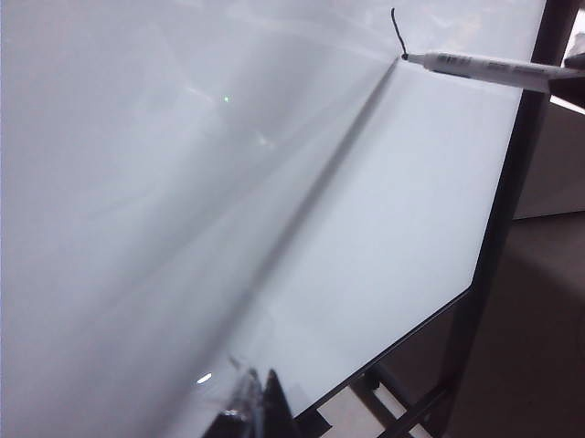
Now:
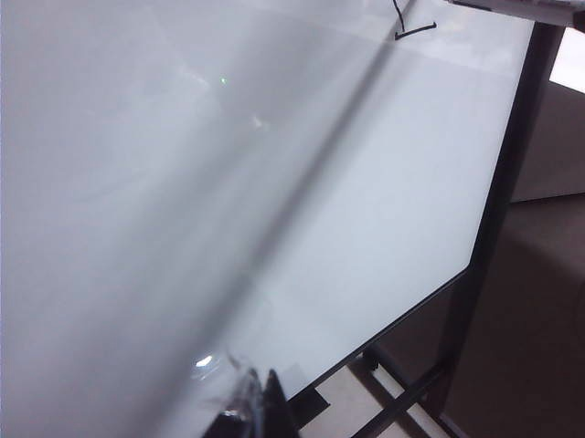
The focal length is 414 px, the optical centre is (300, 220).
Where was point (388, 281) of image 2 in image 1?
[390, 299]
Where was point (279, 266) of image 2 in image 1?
[281, 283]
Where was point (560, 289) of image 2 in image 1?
[563, 309]
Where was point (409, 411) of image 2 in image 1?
[411, 431]
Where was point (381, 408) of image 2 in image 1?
[383, 429]
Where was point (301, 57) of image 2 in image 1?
[305, 77]
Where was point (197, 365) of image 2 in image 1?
[199, 382]
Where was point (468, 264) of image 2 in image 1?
[469, 286]
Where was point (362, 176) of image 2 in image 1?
[365, 194]
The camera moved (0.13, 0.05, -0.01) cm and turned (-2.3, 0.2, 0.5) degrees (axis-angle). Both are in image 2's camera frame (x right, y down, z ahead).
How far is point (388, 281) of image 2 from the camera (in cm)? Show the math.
Same point in image 1: (390, 299)
Lens distortion: small
Without the rotation = (390, 299) rotated by (2.3, -0.2, -0.5) degrees = (388, 281)
Shift in x = 388 - 388 = 0 px, too small to triangulate
Estimated depth ≈ 51.9 cm
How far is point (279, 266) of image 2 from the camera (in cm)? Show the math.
Same point in image 1: (281, 283)
Lens distortion: small
Without the rotation = (281, 283) rotated by (2.3, -0.2, -0.5) degrees = (280, 266)
Shift in x = 280 - 279 = 1 px, too small to triangulate
Estimated depth ≈ 37.1 cm
